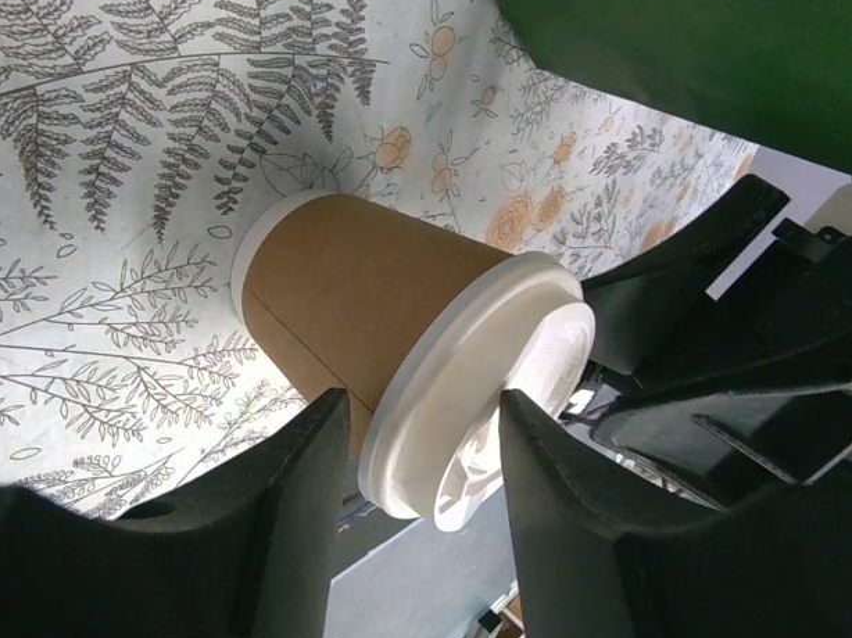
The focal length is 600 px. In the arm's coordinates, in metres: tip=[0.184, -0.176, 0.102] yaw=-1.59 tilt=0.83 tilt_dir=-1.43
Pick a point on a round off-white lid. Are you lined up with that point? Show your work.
Round off-white lid: at (507, 339)
Where the gripper would land if lowered straight down: (396, 370)
Error right in the image ≈ 0.018 m
Error up in the image ≈ 0.011 m
Image right, in the arm's axes = (cos(yaw), sin(yaw)) = (cos(-1.59), sin(-1.59)) = (-0.019, -1.000)
Image up, in the arm's axes = (-sin(yaw), cos(yaw)) = (1.000, -0.019)
Move = error right * image right + error up * image up = 0.018 * (-0.019, -1.000) + 0.011 * (1.000, -0.019) = (0.011, -0.018) m
Target = tip + move = (0.184, -0.176) + (0.011, -0.018) = (0.195, -0.194) m
Distance to move = sqrt(0.011^2 + (-0.018)^2) = 0.021 m
Lined up (within 0.02 m)? 0.021 >= 0.02, so no
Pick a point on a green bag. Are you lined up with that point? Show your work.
Green bag: at (849, 71)
Where the gripper would land if lowered straight down: (396, 370)
Error right in the image ≈ 0.117 m
Error up in the image ≈ 0.058 m
Image right, in the arm's axes = (cos(yaw), sin(yaw)) = (cos(-1.59), sin(-1.59)) = (-0.019, -1.000)
Image up, in the arm's axes = (-sin(yaw), cos(yaw)) = (1.000, -0.019)
Move = error right * image right + error up * image up = 0.117 * (-0.019, -1.000) + 0.058 * (1.000, -0.019) = (0.056, -0.118) m
Target = tip + move = (0.184, -0.176) + (0.056, -0.118) = (0.240, -0.294) m
Distance to move = sqrt(0.056^2 + (-0.118)^2) = 0.131 m
Lined up (within 0.02 m)? 0.131 >= 0.02, so no
